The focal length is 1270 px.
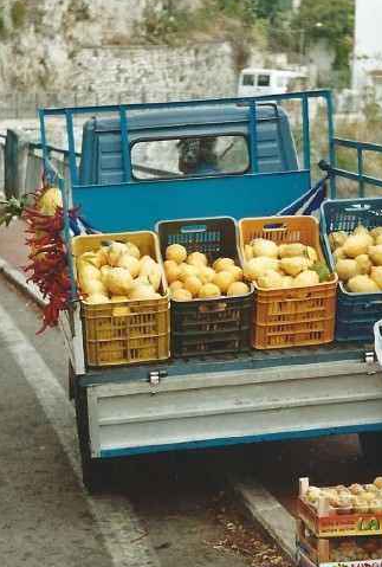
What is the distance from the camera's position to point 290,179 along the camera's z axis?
847 centimetres

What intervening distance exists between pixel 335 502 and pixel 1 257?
11.7 metres

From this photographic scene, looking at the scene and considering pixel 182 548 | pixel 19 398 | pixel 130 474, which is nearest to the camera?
pixel 182 548

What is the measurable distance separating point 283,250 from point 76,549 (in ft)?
6.93

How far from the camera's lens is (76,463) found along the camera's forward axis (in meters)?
7.91

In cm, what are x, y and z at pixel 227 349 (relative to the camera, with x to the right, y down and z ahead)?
(20, 36, 690)

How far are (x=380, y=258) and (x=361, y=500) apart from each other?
1.77m

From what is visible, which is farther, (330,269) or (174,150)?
(174,150)

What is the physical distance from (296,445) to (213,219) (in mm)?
1715

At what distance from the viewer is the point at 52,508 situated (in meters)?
7.04

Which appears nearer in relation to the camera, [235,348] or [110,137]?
[235,348]

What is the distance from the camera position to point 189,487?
7.44 meters

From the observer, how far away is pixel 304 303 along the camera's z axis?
6.94m

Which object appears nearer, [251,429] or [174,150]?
[251,429]

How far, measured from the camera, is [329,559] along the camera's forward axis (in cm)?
560

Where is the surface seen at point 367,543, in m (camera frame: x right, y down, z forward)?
(0.79, 1.17, 5.67)

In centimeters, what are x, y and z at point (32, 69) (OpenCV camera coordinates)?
(-797, -1075, 6467)

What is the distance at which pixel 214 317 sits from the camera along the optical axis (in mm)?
6866

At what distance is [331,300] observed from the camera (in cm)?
699

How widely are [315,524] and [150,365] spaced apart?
4.96 ft

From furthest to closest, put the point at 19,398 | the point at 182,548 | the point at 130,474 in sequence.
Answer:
the point at 19,398 → the point at 130,474 → the point at 182,548

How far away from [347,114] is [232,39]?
50.1ft

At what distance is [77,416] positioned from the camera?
7099mm
